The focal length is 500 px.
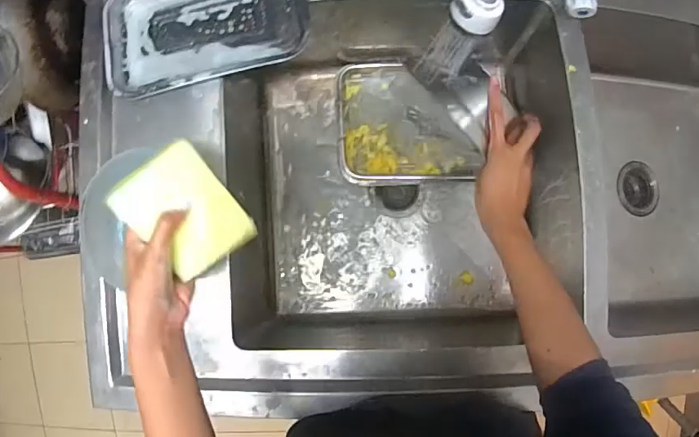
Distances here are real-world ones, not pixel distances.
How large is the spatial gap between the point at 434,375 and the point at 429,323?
0.317 metres

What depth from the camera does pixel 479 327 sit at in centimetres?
95.0

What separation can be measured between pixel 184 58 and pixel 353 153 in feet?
1.228

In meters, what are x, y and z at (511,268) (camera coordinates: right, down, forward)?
(0.173, 0.049, 0.512)

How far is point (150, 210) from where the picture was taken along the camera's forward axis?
1.321ft

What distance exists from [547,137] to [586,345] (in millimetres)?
481

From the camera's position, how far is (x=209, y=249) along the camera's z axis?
16.67 inches

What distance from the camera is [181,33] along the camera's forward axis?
2.275 ft

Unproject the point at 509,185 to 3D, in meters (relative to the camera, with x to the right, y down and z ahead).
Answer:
(0.188, -0.041, 0.565)

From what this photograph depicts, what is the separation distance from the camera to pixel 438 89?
23.75 inches

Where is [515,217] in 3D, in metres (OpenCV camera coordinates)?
(0.186, -0.004, 0.541)

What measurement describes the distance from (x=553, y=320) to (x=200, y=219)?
34.6cm

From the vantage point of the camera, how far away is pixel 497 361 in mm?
655

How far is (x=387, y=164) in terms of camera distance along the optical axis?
3.121ft

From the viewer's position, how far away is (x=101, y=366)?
2.136ft

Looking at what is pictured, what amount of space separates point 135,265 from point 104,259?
0.235 metres

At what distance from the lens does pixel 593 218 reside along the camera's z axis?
65.8cm
